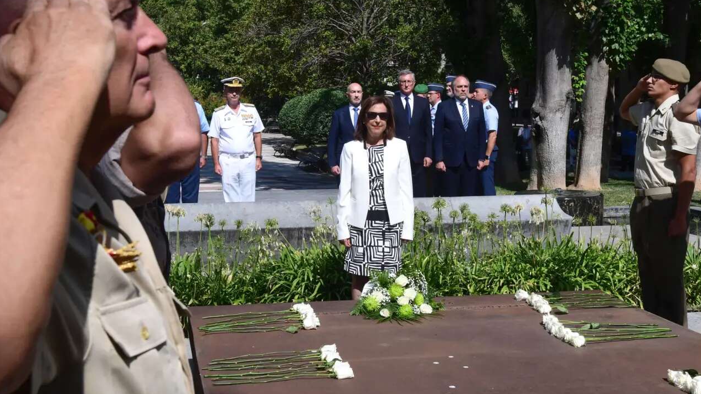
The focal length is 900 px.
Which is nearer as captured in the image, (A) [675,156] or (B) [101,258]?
(B) [101,258]

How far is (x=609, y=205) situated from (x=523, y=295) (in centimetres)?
1173

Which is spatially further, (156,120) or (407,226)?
(407,226)

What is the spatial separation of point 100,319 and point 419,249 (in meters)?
7.32

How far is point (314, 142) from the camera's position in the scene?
106 feet

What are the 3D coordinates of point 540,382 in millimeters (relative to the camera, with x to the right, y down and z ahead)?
(764, 746, 3627)

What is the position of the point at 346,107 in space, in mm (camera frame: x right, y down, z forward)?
(-57, -1229, 12411)

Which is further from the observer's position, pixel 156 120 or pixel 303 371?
pixel 303 371

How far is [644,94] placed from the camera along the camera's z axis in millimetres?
7698

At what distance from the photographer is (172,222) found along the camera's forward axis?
27.4 ft

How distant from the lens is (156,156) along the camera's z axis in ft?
5.62

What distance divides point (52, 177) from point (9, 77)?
22cm

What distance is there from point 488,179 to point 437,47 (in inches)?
477

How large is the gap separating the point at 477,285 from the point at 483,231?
2.65ft

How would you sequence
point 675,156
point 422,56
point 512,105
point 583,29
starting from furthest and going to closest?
point 512,105, point 422,56, point 583,29, point 675,156

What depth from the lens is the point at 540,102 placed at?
17735mm

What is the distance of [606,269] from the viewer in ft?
27.3

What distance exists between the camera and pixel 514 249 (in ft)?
27.8

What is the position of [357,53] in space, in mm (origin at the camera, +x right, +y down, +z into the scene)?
(250, -4777, 30141)

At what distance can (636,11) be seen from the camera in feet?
57.3

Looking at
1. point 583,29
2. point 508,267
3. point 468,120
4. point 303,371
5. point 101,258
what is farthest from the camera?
point 583,29

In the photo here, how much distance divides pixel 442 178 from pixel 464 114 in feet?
3.33

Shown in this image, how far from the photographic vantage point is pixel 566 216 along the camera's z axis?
30.6ft
